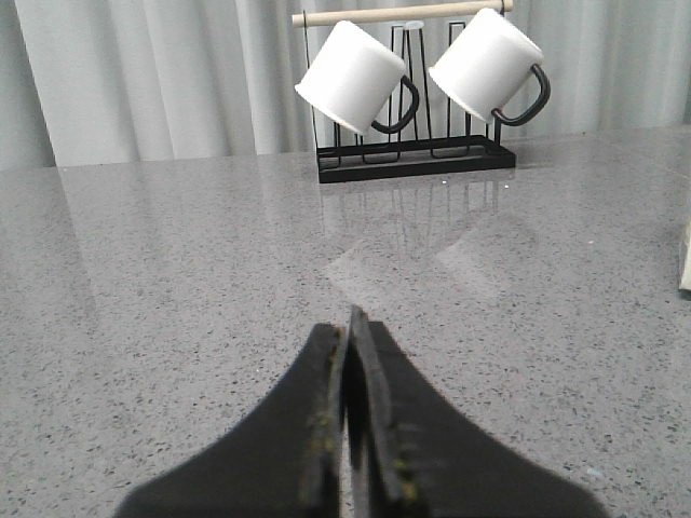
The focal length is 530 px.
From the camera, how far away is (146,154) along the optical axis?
2.599 feet

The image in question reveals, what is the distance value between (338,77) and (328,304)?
0.281m

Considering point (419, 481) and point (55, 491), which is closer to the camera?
point (419, 481)

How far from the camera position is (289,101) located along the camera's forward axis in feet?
2.519

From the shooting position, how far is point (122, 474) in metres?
0.216

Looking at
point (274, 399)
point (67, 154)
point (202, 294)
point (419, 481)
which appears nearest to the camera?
point (419, 481)

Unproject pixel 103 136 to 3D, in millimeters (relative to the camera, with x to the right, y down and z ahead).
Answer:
(-351, -142, 769)

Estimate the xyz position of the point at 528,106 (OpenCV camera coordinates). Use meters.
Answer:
(0.261, -0.185, 0.763)

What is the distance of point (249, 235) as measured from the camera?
1.527ft

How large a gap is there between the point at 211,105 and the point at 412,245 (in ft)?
1.524

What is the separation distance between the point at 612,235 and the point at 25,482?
15.70 inches

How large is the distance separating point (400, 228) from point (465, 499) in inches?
15.79

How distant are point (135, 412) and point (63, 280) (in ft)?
0.651

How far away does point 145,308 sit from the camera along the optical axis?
35.1cm

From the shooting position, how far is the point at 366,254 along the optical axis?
1.341 feet

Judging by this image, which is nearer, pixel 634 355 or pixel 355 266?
pixel 634 355

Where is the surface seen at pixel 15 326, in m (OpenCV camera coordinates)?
(-0.210, 0.058, 0.339)

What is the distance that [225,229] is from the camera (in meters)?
0.485

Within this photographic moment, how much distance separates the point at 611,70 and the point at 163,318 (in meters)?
0.705

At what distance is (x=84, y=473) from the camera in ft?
0.715

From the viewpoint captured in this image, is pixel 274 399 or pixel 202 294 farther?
pixel 202 294

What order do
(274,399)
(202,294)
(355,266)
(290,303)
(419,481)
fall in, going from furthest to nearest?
1. (355,266)
2. (202,294)
3. (290,303)
4. (274,399)
5. (419,481)

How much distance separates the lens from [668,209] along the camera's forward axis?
45.3 centimetres
